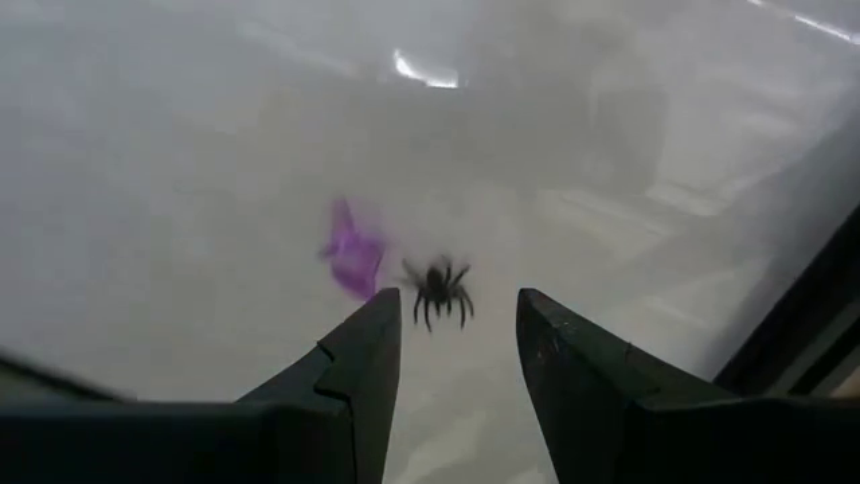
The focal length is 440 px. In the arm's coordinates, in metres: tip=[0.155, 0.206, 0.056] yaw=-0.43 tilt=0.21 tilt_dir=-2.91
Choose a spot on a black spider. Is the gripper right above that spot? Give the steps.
Black spider: pixel (440, 288)
Spot straight below the gripper: (482, 216)
Gap right in the picture ≈ -0.015 m
Gap up in the picture ≈ -0.031 m
Picture right, in the arm's axes = (cos(yaw), sin(yaw)) = (cos(-0.43), sin(-0.43)) = (0.909, -0.417)
Picture up, in the arm's axes = (-sin(yaw), cos(yaw)) = (0.417, 0.909)
Move = gap right · picture right + gap up · picture up = -0.015 · (0.909, -0.417) + (-0.031) · (0.417, 0.909) = (-0.027, -0.022) m
Goal = tip + move = (0.155, 0.206) + (-0.027, -0.022) = (0.128, 0.184) m
Length of the move = √((-0.027)² + (-0.022)²) = 0.035 m
Lined up (within 0.02 m)? 0.035 ≥ 0.02, so no
